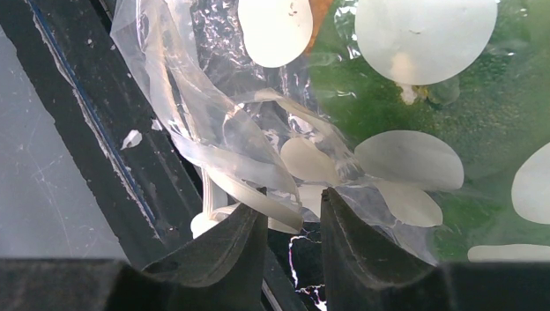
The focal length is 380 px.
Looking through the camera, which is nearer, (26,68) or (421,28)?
(421,28)

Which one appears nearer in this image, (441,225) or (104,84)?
(441,225)

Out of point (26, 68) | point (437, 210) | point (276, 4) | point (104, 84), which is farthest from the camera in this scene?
point (26, 68)

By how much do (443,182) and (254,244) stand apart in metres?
0.06

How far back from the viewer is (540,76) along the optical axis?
0.08 metres

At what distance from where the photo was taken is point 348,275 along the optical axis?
0.07 m

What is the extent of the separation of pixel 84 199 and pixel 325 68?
1.160ft

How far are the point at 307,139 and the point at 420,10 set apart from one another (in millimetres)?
61

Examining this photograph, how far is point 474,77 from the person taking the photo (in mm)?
83

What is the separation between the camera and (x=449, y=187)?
10.5 centimetres

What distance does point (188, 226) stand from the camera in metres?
0.32

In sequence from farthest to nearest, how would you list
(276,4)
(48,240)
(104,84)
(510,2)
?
(48,240) > (104,84) > (276,4) > (510,2)

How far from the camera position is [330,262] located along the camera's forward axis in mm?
108

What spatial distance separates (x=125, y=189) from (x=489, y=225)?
12.01 inches

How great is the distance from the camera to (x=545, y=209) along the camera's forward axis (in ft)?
0.34

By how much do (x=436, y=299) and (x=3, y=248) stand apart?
595mm

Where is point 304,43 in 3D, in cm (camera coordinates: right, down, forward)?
(0.8, -2.9, 9.7)

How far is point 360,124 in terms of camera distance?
0.327ft

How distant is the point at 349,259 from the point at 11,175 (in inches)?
18.91

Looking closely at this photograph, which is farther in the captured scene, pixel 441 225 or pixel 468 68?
pixel 441 225

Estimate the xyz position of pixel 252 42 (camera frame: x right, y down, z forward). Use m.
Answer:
(-0.006, -0.032, 0.108)

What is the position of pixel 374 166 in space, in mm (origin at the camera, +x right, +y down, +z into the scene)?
(28, 3, 108)

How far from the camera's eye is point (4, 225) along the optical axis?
0.48 meters
